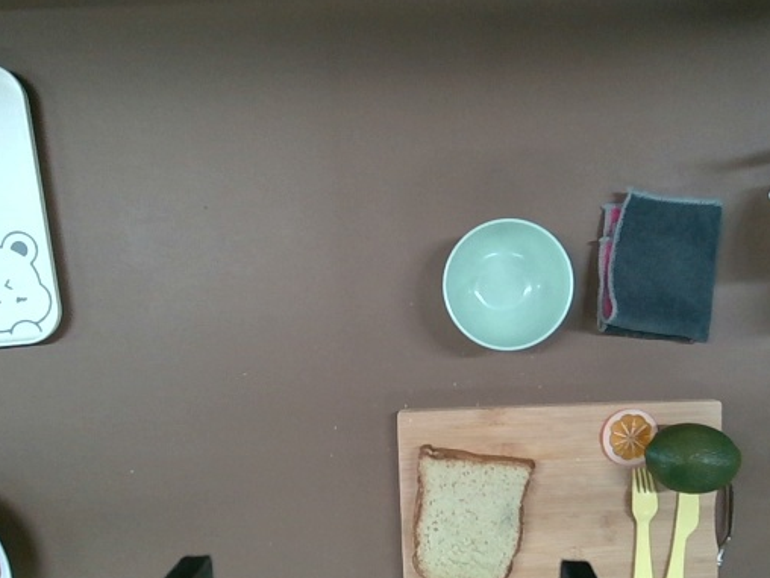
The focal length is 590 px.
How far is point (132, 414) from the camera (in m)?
0.60
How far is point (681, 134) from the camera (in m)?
0.58
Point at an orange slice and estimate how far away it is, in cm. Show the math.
Position in the image: (631, 427)
Endpoints: (615, 462), (638, 409)
Apparent span = sqrt((638 - 615)^2 + (462 - 409)^2) = 58 px
Physical span ≈ 5.8 cm
Distance = focal length * physical span / apparent span = 590 * 5.8 / 58 = 59.0 cm
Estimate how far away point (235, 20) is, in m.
0.56
